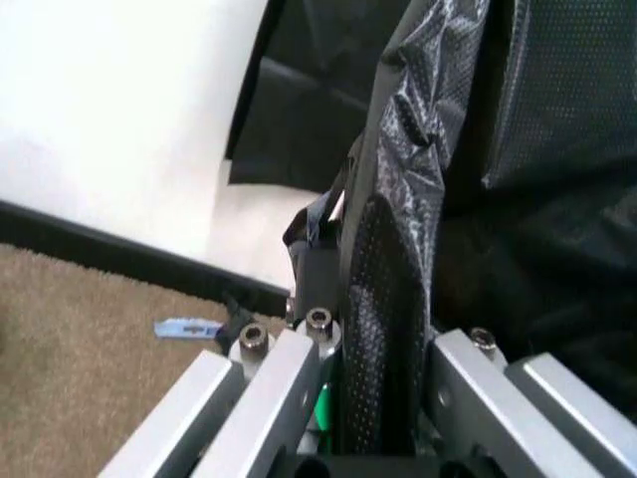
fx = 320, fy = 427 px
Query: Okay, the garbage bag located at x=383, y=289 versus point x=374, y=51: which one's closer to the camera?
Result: the garbage bag located at x=383, y=289
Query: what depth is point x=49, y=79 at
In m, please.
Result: 0.323 meters
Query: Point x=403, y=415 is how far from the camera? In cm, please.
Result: 8.8 centimeters
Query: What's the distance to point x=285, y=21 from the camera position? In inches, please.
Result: 11.9 inches
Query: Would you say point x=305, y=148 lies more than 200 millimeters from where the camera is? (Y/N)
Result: Y
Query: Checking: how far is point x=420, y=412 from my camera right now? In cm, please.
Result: 9.0 centimeters
